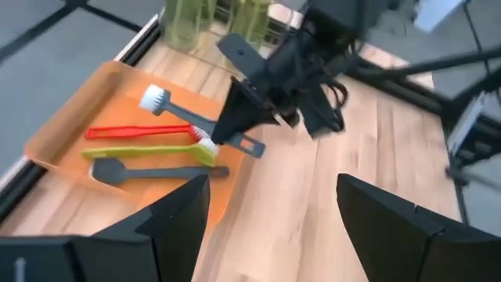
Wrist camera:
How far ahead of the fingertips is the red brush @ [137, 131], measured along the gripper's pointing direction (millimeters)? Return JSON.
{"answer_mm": 285}
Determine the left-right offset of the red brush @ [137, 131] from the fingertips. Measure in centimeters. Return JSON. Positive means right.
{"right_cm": -19.3}
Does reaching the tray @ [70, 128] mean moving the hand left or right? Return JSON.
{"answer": "left"}
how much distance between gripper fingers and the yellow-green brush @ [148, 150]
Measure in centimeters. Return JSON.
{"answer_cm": 32.8}
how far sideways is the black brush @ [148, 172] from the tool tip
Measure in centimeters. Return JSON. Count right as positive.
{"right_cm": -16.6}
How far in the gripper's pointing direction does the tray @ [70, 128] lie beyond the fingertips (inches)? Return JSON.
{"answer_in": 9.9}
